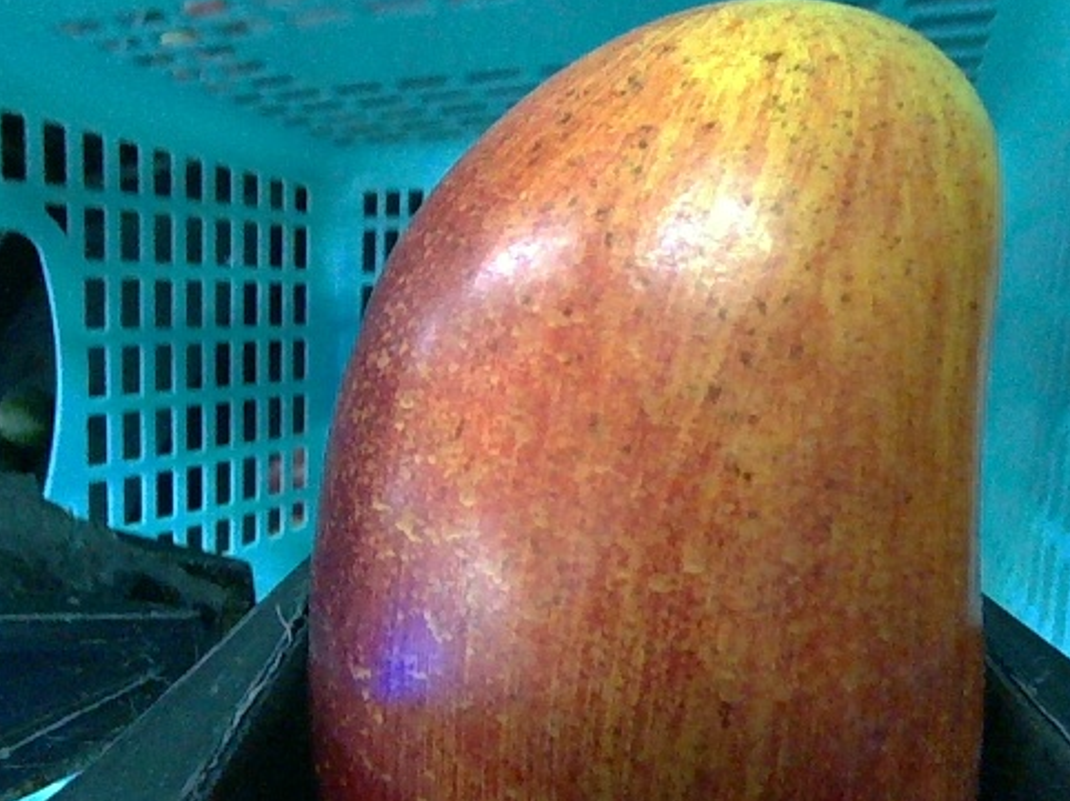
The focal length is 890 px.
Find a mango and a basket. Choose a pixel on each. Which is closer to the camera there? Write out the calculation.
Mango: at (662, 469), depth: about 6.1 cm
Basket: at (129, 94), depth: about 34.0 cm
Compare the depths: 6.1 < 34.0
Closer to the camera: mango
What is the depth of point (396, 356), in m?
0.071
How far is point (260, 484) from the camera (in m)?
0.433
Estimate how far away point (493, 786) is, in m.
0.063
